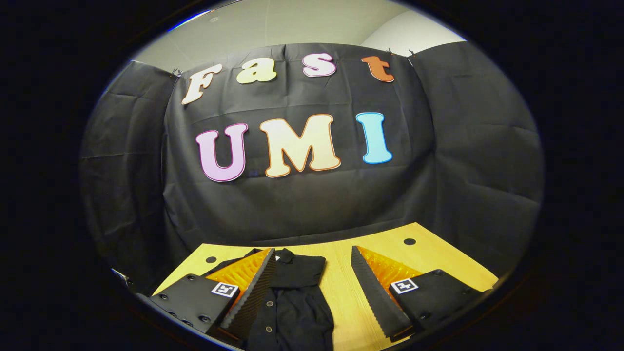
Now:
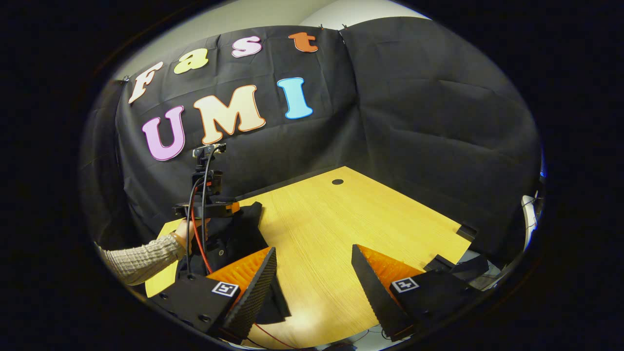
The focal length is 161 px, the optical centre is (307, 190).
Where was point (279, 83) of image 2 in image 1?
[357, 117]
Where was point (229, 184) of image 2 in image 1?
[287, 223]
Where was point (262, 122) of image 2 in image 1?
[337, 162]
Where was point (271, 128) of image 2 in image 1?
[346, 171]
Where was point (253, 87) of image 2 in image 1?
[330, 117]
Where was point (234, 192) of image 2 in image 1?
[290, 232]
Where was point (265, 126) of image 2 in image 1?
[340, 168]
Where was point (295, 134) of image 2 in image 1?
[370, 182]
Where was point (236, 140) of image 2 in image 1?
[304, 178]
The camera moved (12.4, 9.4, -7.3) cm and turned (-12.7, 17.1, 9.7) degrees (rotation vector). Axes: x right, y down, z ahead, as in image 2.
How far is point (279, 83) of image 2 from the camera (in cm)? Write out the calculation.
Match in image 1: (357, 117)
Lens distortion: too large to triangulate
Depth by eye ≈ 68.5 cm
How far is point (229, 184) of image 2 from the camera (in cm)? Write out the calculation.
Match in image 1: (287, 223)
Lens distortion: too large to triangulate
Depth by eye ≈ 80.9 cm
